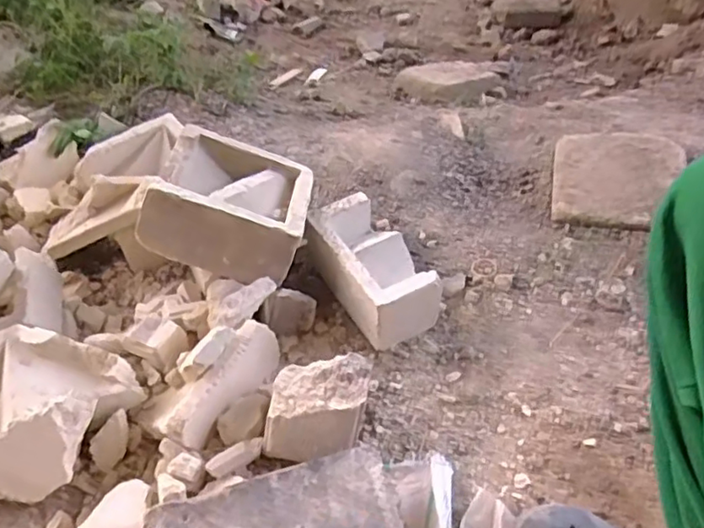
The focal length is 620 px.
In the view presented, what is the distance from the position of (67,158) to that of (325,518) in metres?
0.76

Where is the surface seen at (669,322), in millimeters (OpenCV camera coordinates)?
(208, 38, 402)

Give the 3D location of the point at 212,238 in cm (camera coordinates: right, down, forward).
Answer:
(-17.6, -3.3, 79.8)

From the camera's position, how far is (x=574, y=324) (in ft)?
2.77

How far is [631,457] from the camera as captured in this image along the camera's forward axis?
69.9 cm

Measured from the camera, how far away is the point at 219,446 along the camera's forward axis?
73.7 centimetres

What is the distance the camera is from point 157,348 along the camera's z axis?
78.4 cm

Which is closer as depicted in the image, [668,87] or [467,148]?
[467,148]

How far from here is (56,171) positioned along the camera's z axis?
105.4 centimetres

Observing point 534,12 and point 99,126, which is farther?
point 534,12

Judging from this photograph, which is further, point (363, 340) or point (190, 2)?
point (190, 2)

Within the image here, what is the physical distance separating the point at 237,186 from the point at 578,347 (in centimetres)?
50.1

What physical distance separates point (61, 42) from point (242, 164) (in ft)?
1.99

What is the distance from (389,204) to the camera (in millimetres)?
1006

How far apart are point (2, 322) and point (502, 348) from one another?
0.64 m

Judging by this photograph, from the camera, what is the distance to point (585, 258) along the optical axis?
90.6 centimetres

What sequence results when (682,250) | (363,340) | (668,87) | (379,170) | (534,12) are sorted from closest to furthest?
(682,250) < (363,340) < (379,170) < (668,87) < (534,12)

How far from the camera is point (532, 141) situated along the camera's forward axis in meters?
1.12

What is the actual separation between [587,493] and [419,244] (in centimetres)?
42.5

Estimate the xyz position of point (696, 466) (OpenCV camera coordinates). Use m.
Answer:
(0.236, 0.138, 0.420)

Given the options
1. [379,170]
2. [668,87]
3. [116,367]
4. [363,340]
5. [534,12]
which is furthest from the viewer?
[534,12]

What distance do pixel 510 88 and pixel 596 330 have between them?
0.89 m

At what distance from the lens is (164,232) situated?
0.80 m
